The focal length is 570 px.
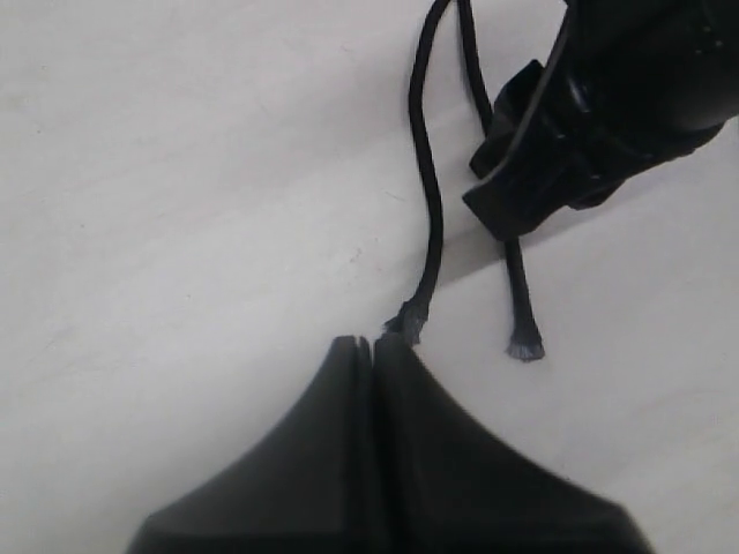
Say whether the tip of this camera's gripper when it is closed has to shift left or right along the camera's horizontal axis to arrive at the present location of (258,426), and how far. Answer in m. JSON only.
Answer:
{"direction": "left", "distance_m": 0.049}

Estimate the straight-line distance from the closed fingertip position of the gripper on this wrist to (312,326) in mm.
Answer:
142

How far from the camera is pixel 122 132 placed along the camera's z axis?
267 millimetres

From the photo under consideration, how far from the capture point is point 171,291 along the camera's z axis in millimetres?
256

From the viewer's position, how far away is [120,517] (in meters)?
0.239

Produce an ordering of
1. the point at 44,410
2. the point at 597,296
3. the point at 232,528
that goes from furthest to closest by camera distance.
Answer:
the point at 597,296, the point at 44,410, the point at 232,528

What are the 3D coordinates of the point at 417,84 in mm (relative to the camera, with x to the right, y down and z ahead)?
(25, -82, 281)

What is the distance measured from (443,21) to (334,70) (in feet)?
0.210

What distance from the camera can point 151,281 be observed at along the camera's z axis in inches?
10.09

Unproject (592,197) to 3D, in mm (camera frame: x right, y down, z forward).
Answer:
(75, -18, 190)

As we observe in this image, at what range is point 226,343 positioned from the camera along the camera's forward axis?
0.835ft

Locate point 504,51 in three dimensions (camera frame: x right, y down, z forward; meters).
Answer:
(0.070, -0.102, 0.293)

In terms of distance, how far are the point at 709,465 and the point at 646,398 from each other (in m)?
0.041

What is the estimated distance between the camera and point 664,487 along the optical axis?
26.0 cm

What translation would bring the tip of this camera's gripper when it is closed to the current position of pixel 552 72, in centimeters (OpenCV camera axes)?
(5.0, -8.1, 3.9)

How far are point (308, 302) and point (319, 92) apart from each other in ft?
0.339

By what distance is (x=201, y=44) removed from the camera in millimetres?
284

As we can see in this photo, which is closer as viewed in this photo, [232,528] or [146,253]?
[232,528]

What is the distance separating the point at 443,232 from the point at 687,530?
0.566ft

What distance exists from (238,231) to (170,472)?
0.108m

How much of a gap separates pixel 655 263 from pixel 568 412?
84mm

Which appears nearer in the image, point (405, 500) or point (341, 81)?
point (405, 500)

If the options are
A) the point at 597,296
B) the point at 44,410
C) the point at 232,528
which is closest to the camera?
the point at 232,528

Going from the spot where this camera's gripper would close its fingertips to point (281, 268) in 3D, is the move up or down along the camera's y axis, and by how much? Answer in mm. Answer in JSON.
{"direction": "up", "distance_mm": 24}

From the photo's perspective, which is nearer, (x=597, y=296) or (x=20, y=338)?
(x=20, y=338)

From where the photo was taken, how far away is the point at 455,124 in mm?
282

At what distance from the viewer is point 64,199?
0.852ft
